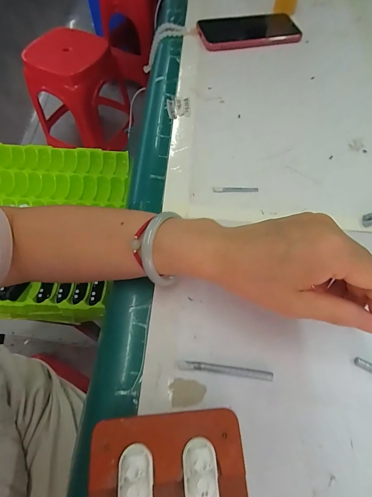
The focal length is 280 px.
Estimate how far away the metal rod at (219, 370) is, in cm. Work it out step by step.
Edge pixels: (177, 364), (273, 376)
Physical span across the view ≈ 7.7 cm
Span in the image = √((273 − 177)² + (376 − 364)²) = 97 px
Distance from the camera = focal length × physical span ÷ span in the image = 280 × 7.7 ÷ 97 = 22.2 cm
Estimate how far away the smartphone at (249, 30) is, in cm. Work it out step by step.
Edge pixels: (199, 36), (298, 27)
Physical span across the view ≈ 15.9 cm
Span in the image = √((298 − 199)² + (36 − 27)²) = 99 px
Distance from the camera = focal length × physical span ÷ span in the image = 280 × 15.9 ÷ 99 = 45.0 cm
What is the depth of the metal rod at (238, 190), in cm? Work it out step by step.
Edge pixels: (212, 190), (258, 189)
Physical span across the view ≈ 5.0 cm
Span in the image = √((258 − 212)² + (190 − 189)²) = 46 px
Distance from the camera = focal length × physical span ÷ span in the image = 280 × 5.0 ÷ 46 = 30.4 cm
